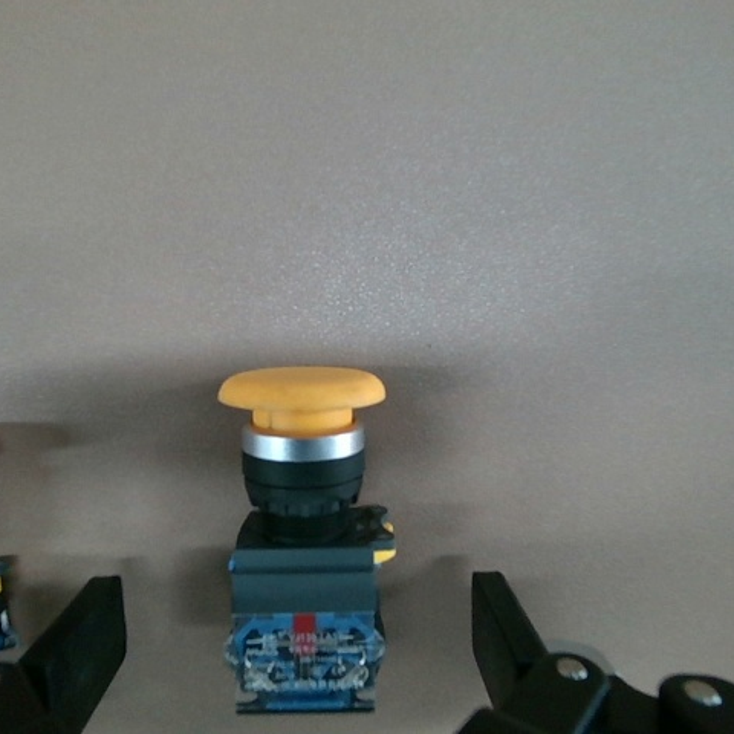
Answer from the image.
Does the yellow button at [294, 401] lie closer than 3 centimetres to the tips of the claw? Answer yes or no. No.
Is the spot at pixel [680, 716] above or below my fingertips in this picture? Below.
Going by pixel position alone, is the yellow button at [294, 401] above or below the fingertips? Above.
